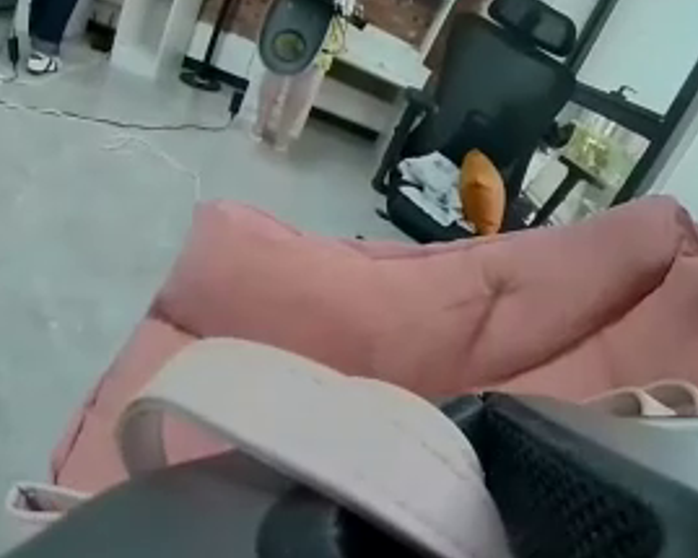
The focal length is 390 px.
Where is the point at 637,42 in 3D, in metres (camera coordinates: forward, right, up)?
(1.406, 1.421, 1.211)

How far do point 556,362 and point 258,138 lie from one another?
2.424m

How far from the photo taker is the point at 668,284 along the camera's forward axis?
0.421 metres

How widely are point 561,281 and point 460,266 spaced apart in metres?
0.147

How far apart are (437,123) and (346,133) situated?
6.800 feet

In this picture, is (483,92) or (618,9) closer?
(483,92)

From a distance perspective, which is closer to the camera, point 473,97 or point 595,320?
point 595,320

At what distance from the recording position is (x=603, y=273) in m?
0.468

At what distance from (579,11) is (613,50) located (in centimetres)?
36.8

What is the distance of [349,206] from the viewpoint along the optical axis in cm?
223.0

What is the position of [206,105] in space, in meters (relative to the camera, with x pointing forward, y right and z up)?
(2.619, -1.031, 1.138)

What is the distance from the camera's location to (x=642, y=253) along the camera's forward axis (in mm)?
449

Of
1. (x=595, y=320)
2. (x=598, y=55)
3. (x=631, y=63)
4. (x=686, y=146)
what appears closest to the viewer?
(x=595, y=320)

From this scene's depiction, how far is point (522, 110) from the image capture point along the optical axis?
132.9cm

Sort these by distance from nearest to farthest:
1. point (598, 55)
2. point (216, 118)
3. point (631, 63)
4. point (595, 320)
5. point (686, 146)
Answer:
point (595, 320), point (686, 146), point (631, 63), point (598, 55), point (216, 118)

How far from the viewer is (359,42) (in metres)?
2.534

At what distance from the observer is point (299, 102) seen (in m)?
2.446

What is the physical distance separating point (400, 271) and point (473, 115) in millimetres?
1076

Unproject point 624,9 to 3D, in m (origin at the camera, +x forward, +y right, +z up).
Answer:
(1.500, 1.467, 1.524)

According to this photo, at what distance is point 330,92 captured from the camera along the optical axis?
3.194 metres

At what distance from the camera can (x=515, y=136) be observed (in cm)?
137.3

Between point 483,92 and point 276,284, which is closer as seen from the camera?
point 276,284

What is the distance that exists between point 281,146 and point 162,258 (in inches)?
55.00
